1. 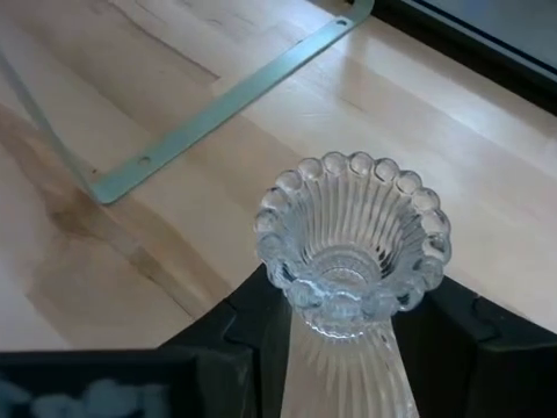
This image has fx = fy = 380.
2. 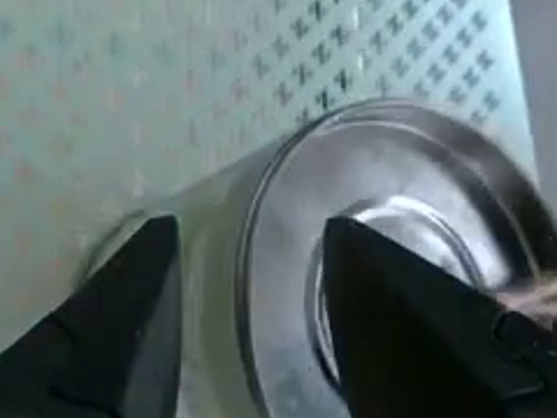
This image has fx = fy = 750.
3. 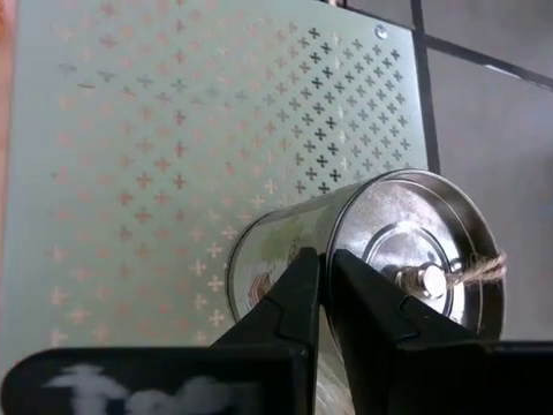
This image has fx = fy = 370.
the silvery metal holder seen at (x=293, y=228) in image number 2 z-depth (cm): 13
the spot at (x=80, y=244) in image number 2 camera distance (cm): 19
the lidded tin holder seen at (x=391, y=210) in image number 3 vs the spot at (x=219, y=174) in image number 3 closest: lidded tin holder seen at (x=391, y=210) in image number 3
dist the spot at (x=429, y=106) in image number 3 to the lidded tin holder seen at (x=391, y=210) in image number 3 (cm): 178
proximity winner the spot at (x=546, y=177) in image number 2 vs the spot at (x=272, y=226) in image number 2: spot at (x=272, y=226) in image number 2
